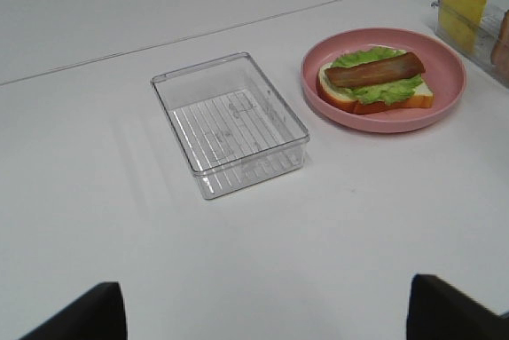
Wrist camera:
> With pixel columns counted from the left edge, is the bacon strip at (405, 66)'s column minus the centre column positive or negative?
Positive
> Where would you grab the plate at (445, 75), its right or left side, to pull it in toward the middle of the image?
Left
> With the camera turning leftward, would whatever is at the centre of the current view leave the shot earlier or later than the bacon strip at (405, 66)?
Later
